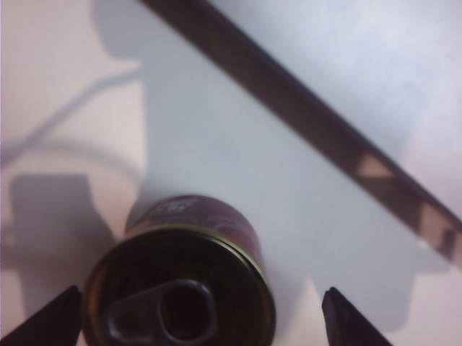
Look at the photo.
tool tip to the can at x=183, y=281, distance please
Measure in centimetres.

0.8

